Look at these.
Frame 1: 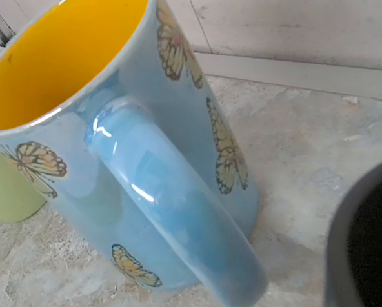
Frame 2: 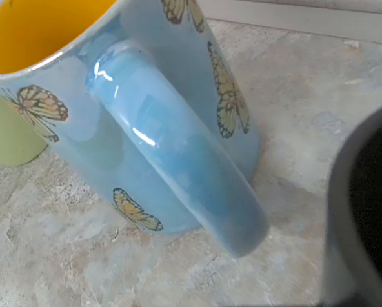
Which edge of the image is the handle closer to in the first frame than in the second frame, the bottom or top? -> Bottom.
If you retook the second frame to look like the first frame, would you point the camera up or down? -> Up.
